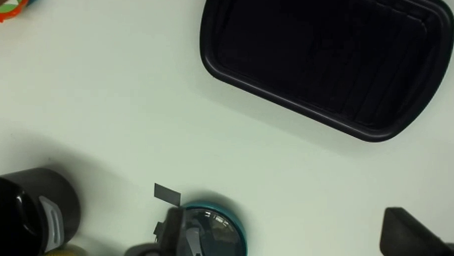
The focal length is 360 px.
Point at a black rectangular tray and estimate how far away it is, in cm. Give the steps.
Pixel: (340, 55)
Edges: (205, 67), (446, 67)
Apparent size = 446 - 205 = 241 px
Physical size ≈ 24.9 cm
Distance from the camera = focal length × physical size / apparent size = 360 × 24.9 / 241 = 37.2 cm
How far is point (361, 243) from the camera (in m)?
0.448
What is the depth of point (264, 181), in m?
0.448
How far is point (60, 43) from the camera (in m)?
0.451
